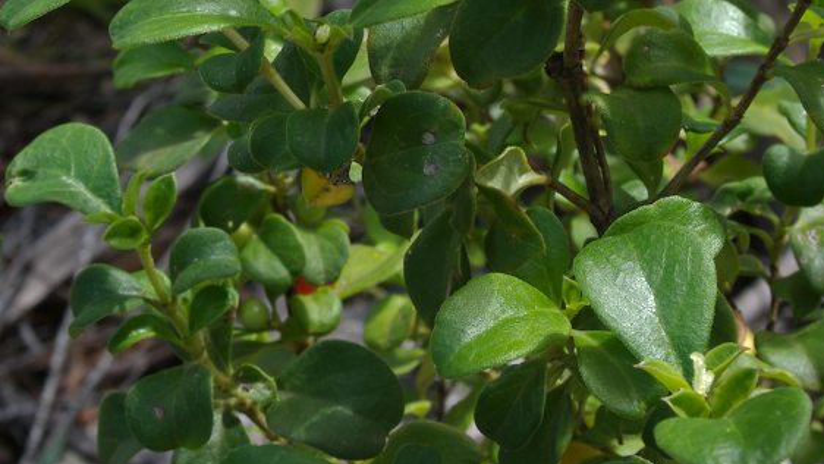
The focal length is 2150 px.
the green leaf seen at (656,278) est. width:
18 mm
the green leaf seen at (656,278) depth from viewpoint:
279 mm
range to the small leaf seen at (185,13):
282 mm
est. distance the green leaf seen at (656,278) to the small leaf seen at (185,13):
70 mm
